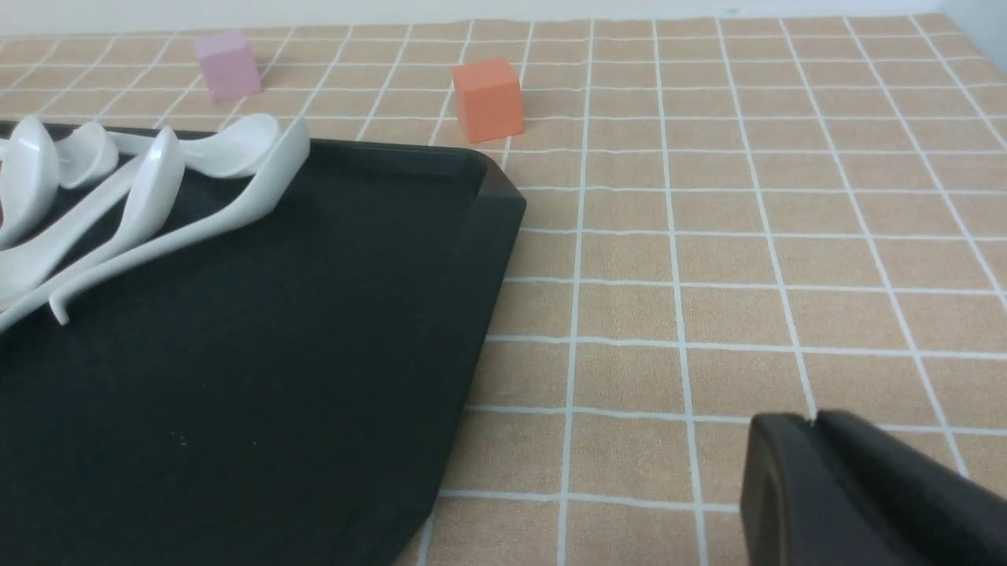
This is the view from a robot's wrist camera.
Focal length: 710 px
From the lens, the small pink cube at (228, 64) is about 490 mm away.
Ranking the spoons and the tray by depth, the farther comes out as the spoons.
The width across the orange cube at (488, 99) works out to 41 mm.
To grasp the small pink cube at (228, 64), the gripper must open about 36 mm.
